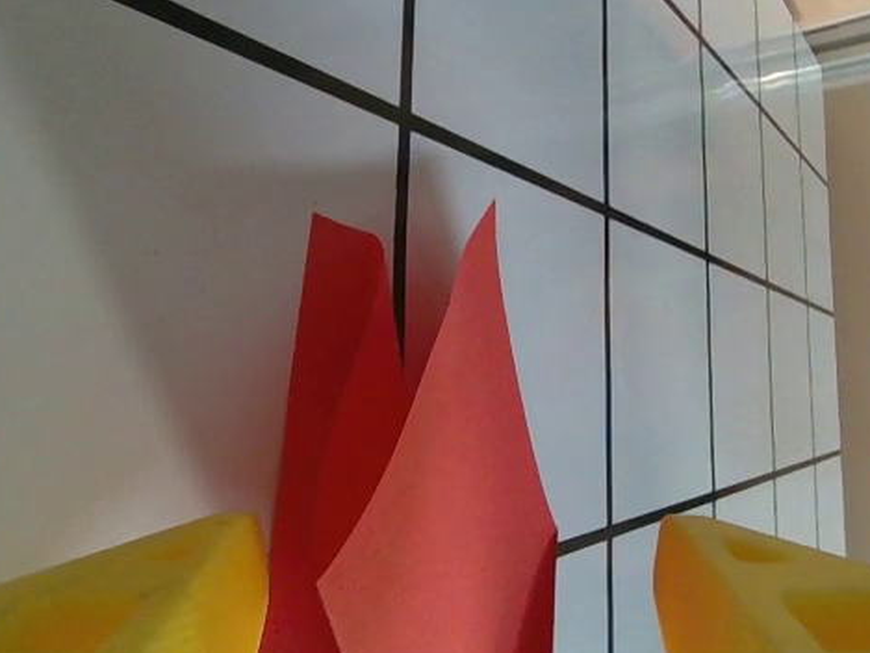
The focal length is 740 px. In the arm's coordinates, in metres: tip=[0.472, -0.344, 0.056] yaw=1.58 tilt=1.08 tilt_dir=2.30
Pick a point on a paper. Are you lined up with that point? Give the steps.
Paper: pixel (386, 551)
Spot straight below the gripper: (242, 518)
Error right in the image ~ 0.032 m
Error up in the image ~ -0.010 m
Image right, in the arm's axes = (cos(yaw), sin(yaw)) = (cos(1.58), sin(1.58)) = (-0.009, 1.000)
Image up, in the arm's axes = (-sin(yaw), cos(yaw)) = (-1.000, -0.009)
Move = error right * image right + error up * image up = 0.032 * (-0.009, 1.000) + (-0.010) * (-1.000, -0.009) = (0.010, 0.032) m
New position = tip + move = (0.472, -0.344) + (0.010, 0.032) = (0.482, -0.312) m
Length of the move = sqrt(0.010**2 + 0.032**2) = 0.034 m
Lined up (within 0.02 m)? 0.034 >= 0.02, so no
